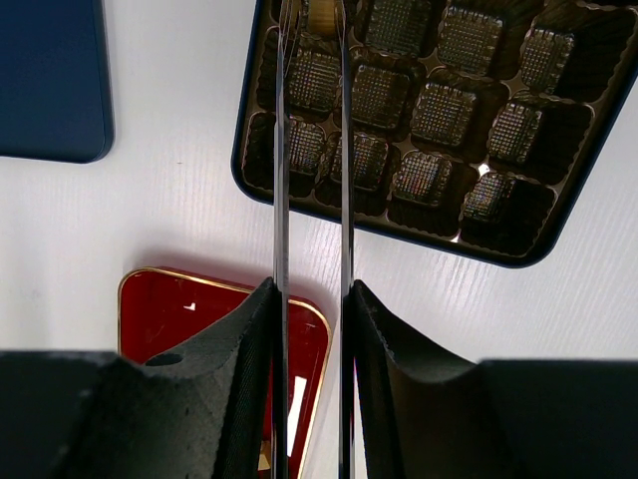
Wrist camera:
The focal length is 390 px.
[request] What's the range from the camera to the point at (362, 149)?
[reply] 25.5 cm
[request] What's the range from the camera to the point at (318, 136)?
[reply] 25.5 cm
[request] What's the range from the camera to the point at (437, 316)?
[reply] 29.2 cm
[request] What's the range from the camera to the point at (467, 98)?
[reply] 23.6 cm
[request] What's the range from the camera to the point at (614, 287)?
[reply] 26.9 cm
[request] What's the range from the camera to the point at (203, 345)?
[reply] 8.2 cm
